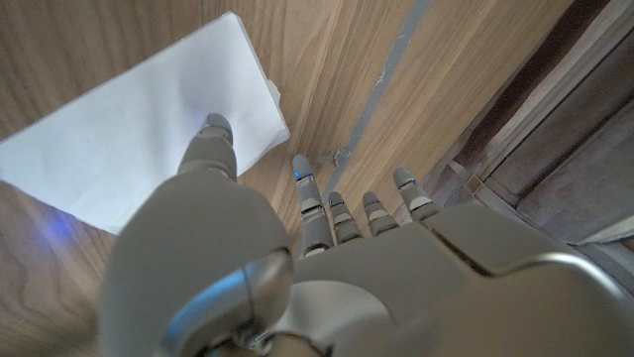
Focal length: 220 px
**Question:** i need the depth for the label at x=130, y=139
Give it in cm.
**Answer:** ~13.6 cm

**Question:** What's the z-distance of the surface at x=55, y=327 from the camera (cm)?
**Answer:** ~22.2 cm

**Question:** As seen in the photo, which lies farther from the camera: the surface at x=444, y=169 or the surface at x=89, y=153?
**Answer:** the surface at x=444, y=169

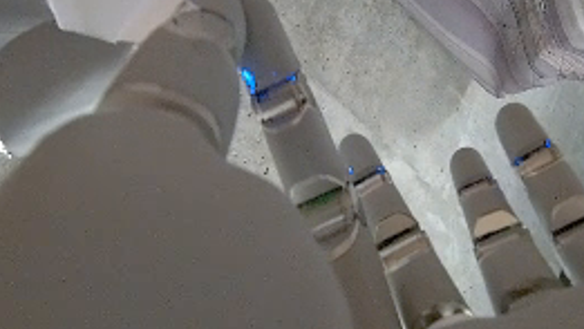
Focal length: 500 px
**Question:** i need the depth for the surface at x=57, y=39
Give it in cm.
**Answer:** ~19.7 cm

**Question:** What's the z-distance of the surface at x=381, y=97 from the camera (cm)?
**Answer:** ~96.5 cm

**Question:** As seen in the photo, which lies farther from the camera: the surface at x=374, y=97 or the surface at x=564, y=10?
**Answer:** the surface at x=374, y=97

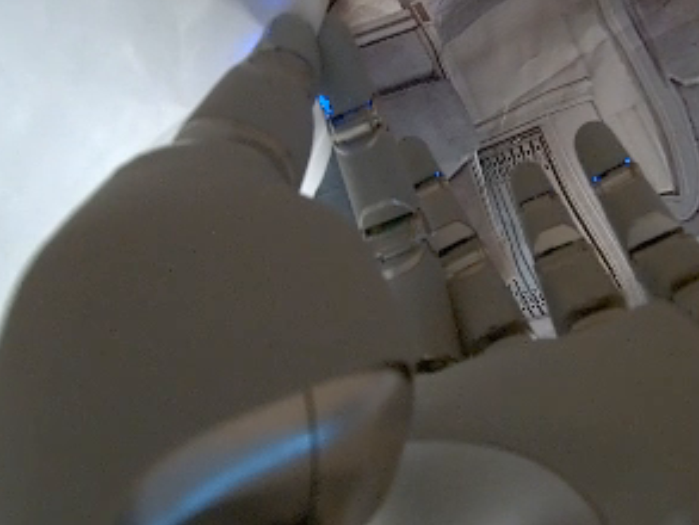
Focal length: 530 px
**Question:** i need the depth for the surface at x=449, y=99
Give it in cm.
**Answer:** ~53.6 cm

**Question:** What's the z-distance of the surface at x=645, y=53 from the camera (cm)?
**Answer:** ~36.5 cm

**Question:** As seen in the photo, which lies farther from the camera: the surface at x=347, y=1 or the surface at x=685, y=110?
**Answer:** the surface at x=347, y=1

